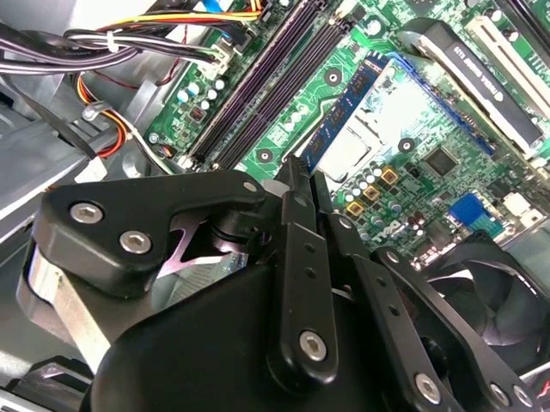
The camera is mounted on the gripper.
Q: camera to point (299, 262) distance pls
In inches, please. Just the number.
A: 3.5
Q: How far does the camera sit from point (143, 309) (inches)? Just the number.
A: 2.9
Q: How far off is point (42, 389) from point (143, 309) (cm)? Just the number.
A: 16.6
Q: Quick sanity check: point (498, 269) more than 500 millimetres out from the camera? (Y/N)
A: N
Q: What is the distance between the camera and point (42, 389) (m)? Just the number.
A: 0.183
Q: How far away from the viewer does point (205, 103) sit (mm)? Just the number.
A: 233
